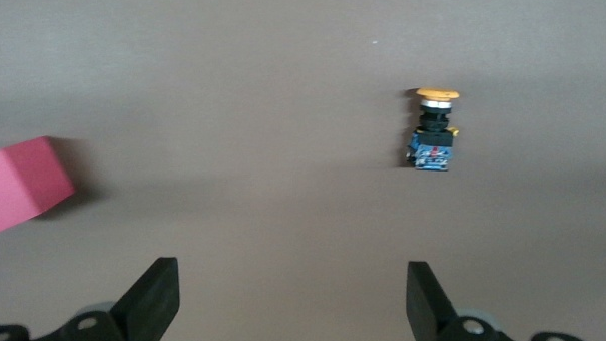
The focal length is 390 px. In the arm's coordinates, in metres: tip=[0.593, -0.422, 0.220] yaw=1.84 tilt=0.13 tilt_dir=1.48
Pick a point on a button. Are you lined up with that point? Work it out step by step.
Button: pixel (432, 129)
Spot straight below the gripper: (280, 169)
Offset right in the picture ~ 0.145 m
Offset up in the picture ~ 0.038 m
Picture right, in the arm's axes = (cos(yaw), sin(yaw)) = (cos(1.84), sin(1.84)) = (-0.266, 0.964)
Picture up, in the arm's axes = (-sin(yaw), cos(yaw)) = (-0.964, -0.266)
Move = offset right * picture right + offset up * picture up = 0.145 * (-0.266, 0.964) + 0.038 * (-0.964, -0.266) = (-0.075, 0.130) m
Goal = tip + move = (0.593, -0.422) + (-0.075, 0.130) = (0.518, -0.292) m
Length of the move = sqrt((-0.075)**2 + 0.130**2) = 0.150 m
Lined up (within 0.02 m)? 0.150 >= 0.02, so no
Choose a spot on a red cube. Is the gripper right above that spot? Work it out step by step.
Red cube: pixel (29, 184)
Spot straight below the gripper: (280, 169)
Offset right in the picture ~ -0.201 m
Offset up in the picture ~ 0.008 m (as if seen from straight overhead; perspective puts the point's pixel below the landing spot)
Picture right, in the arm's axes = (cos(yaw), sin(yaw)) = (cos(1.84), sin(1.84)) = (-0.266, 0.964)
Picture up, in the arm's axes = (-sin(yaw), cos(yaw)) = (-0.964, -0.266)
Move = offset right * picture right + offset up * picture up = -0.201 * (-0.266, 0.964) + 0.008 * (-0.964, -0.266) = (0.046, -0.196) m
Goal = tip + move = (0.593, -0.422) + (0.046, -0.196) = (0.639, -0.618) m
Length of the move = sqrt(0.046**2 + (-0.196)**2) = 0.201 m
Lined up (within 0.02 m)? 0.201 >= 0.02, so no
